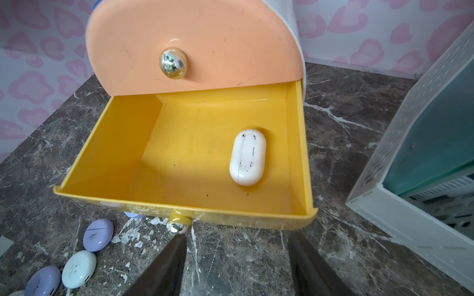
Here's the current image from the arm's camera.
Query: Does the width of the small metal knob at <173, 60> fall short of 0.01 m?
Result: No.
Query: To get the white shell at <79, 267> over to the small metal knob at <173, 60>, would it have to go right or left in the image?
Result: Right.
Query: Which way in the image, up or down, should the robot move the white shell at <79, 267> to put it at the small metal knob at <173, 60>?
Result: Up.
Query: Which way, closer to the camera or farther from it, must the small metal knob at <173, 60> be carried to arrive at the white shell at <79, 267>?
Result: Farther.
